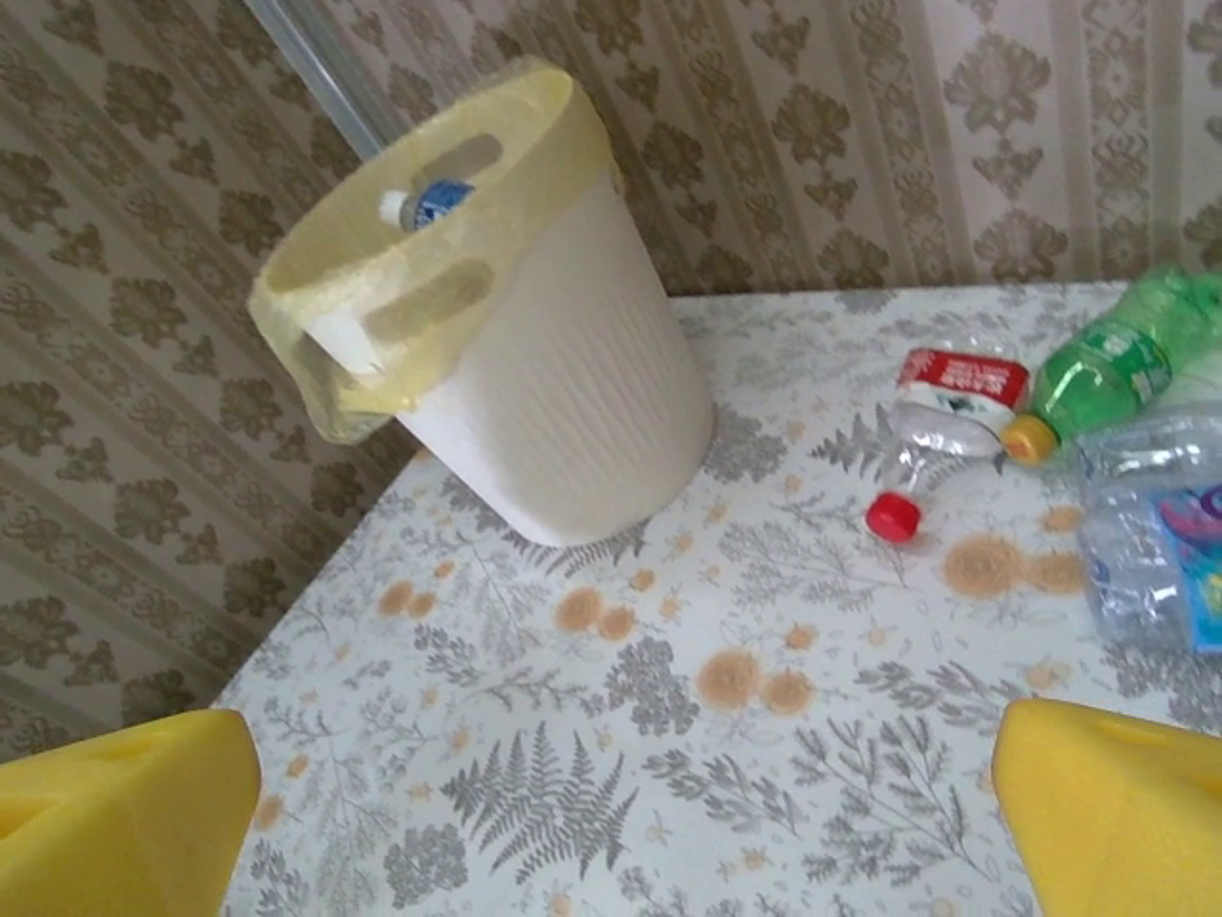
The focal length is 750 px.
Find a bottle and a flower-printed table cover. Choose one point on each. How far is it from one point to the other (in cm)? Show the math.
Bottle: at (1117, 363), depth ≈ 44.1 cm
Flower-printed table cover: at (718, 711), depth ≈ 47.2 cm
Gap across the image ≈ 32.0 cm
Depth gap = 47.2 - 44.1 = 3.1 cm
Straight-line distance = √(gap across the image² + depth gap²) = √(32.0² + 3.1²) = 32.1 cm
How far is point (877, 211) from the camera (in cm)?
64.0
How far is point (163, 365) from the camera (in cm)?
72.9
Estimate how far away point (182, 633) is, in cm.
76.2
